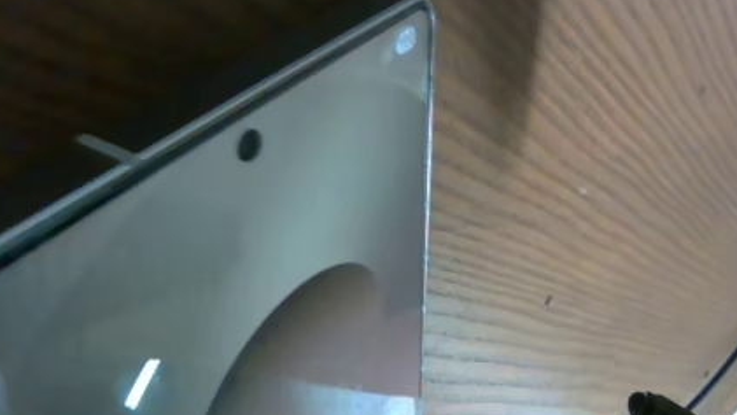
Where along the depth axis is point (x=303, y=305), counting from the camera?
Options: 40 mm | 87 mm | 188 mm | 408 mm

87 mm

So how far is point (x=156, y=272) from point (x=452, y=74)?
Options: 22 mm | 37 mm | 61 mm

61 mm

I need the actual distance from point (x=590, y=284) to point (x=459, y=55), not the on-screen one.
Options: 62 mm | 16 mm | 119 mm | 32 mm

119 mm

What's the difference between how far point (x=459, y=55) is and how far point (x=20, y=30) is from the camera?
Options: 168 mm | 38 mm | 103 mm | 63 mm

38 mm

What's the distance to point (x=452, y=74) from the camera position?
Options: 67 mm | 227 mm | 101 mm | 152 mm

101 mm

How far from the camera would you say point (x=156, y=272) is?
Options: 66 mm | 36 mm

66 mm

